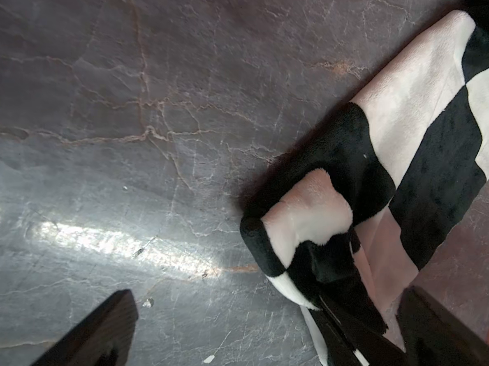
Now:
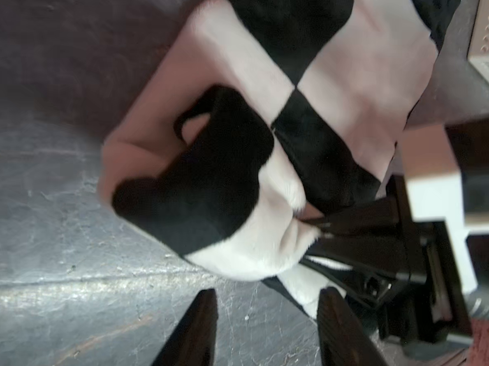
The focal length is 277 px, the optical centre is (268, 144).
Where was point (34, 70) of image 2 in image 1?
[252, 56]
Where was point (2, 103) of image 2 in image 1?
[229, 73]
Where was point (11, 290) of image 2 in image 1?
[188, 209]
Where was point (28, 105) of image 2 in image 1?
[241, 79]
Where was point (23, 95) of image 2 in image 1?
[241, 71]
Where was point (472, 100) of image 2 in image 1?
out of view
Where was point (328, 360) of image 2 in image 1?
on the gripper
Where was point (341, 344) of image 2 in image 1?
on the gripper
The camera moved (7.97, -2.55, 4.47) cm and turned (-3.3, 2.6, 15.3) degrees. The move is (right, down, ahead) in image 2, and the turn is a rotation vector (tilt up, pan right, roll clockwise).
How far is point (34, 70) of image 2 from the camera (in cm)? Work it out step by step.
In image 1: (252, 56)
Lens distortion: small, but non-square pixels can throw off triangulation
Depth by eye ~ 13.4 cm
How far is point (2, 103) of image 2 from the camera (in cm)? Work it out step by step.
In image 1: (229, 73)
Lens distortion: small
With the camera's turn undone = (229, 73) rotated by (3.3, -2.6, -15.3) degrees = (196, 70)
Parallax in x = 196 - 2 = 194 px
Pixels from centre = 196 - 268 = -72 px
Depth = (focal length * move right - pixels from centre * move ahead) / parallax = (277 * 7.97 - (-72) * 4.47) / 194 = (2207.69 - (-321.84)) / 194 = 2529.53 / 194 = 13.0 cm
